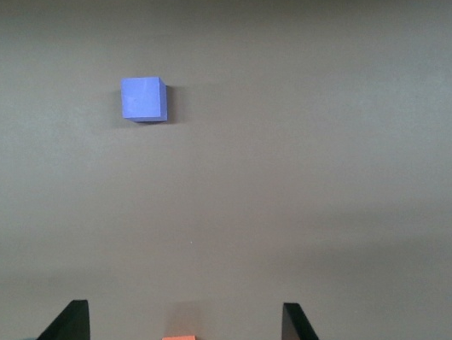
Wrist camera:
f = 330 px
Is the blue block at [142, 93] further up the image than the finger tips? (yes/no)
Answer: yes
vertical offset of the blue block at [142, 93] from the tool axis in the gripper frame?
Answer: up: 0.163 m
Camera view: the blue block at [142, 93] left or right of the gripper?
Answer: left
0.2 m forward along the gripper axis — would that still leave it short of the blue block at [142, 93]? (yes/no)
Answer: yes
